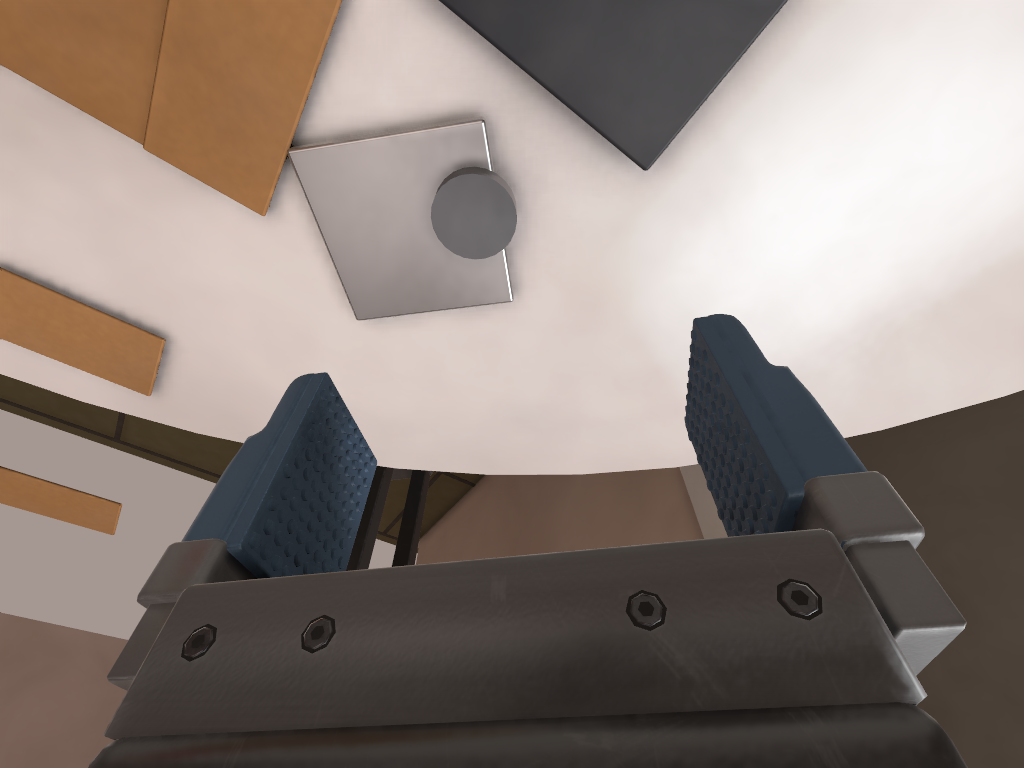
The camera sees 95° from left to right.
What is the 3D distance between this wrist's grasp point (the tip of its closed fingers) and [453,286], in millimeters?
162

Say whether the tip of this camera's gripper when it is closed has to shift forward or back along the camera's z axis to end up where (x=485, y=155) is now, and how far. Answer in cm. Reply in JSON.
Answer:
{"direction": "forward", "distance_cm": 9.9}

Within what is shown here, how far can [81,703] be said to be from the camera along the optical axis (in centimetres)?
218.9

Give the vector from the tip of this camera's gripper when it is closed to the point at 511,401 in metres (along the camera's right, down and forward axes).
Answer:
(-0.001, 0.009, 0.214)

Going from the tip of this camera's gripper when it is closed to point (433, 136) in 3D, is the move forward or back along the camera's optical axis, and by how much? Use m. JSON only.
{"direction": "forward", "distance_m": 0.094}

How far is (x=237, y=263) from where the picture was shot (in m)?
0.28

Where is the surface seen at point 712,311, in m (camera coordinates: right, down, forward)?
(0.127, -0.046, 0.296)

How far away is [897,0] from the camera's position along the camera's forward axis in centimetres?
19.8

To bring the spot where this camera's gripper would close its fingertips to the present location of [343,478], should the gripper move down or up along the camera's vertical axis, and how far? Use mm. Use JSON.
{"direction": "down", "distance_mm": 21}

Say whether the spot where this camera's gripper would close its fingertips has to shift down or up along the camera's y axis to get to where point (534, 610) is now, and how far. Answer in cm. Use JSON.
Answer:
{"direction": "down", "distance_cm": 2.5}

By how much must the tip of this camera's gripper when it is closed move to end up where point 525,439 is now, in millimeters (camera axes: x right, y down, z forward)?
(10, 40, 240)

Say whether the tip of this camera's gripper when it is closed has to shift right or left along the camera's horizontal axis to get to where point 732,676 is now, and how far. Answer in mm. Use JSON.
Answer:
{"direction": "right", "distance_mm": 23}

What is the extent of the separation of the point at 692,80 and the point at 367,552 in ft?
1.81

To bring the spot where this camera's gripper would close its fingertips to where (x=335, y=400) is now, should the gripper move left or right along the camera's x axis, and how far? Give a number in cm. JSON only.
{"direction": "left", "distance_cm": 4.9}

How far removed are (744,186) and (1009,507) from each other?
3.380 feet

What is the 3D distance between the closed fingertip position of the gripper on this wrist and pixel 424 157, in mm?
160

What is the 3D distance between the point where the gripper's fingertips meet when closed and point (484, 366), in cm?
19.5

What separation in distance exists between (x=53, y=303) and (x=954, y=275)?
547mm

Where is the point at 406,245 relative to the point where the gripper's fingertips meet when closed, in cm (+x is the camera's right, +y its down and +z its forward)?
(-5.9, -8.1, 12.9)

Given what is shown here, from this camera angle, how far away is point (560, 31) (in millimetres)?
191
